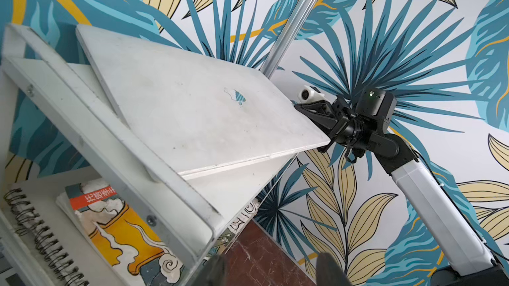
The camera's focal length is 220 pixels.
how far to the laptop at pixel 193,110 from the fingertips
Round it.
16 cm
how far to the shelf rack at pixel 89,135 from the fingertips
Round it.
15 cm
